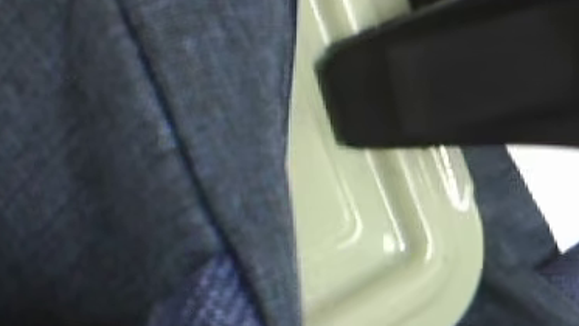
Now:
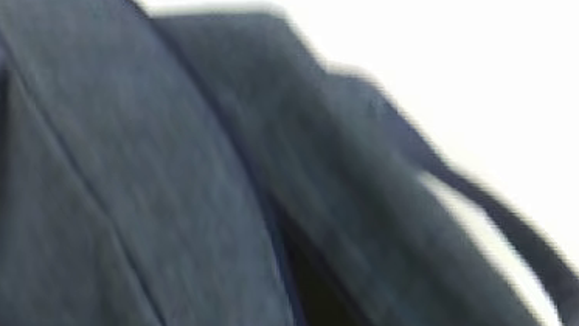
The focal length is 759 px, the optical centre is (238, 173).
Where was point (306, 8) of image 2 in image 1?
out of view
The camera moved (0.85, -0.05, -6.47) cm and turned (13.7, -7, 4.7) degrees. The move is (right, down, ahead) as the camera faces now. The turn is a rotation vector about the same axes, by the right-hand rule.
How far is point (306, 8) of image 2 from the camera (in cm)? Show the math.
In image 1: out of view, so can't triangulate
Depth by eye ≈ 47.3 cm
